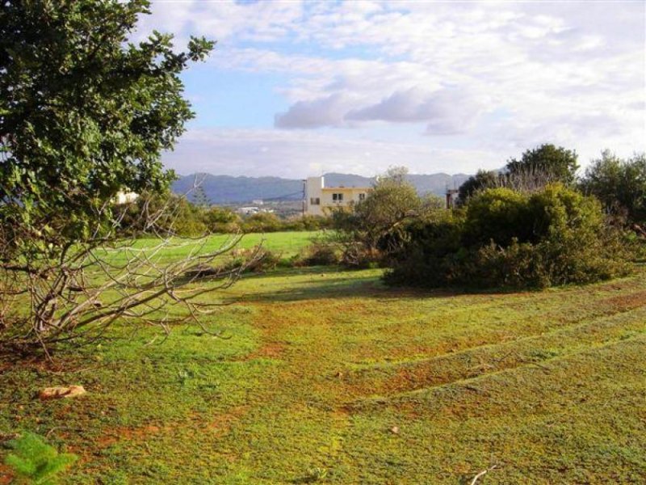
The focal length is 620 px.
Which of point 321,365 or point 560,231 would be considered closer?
point 321,365

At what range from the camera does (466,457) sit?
4.96 m

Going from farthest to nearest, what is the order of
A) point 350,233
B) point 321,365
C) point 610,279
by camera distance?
point 350,233, point 610,279, point 321,365

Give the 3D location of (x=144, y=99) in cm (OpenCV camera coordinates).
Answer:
(-233, -185, 805)

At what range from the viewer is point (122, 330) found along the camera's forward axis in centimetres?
971

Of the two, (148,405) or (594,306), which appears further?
(594,306)

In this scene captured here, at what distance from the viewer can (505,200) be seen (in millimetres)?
15250

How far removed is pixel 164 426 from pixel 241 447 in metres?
0.92

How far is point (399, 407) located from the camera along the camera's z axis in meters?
6.11

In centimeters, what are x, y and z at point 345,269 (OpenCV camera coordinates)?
(70, 85, 1944)

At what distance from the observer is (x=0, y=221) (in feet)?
22.2

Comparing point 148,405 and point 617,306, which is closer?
point 148,405

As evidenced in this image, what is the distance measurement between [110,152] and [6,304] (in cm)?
223

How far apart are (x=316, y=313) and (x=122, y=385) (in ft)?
16.3

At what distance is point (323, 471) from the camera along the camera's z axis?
15.4ft

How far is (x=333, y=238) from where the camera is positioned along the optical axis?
20297 millimetres

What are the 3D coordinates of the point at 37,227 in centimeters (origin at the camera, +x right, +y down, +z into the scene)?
(-345, -18, 750)

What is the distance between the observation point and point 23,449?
11.3 ft

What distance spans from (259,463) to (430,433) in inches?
61.3

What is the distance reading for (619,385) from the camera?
255 inches

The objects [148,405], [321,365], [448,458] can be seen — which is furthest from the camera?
[321,365]

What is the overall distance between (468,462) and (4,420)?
421cm

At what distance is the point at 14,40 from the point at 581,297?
33.0 ft
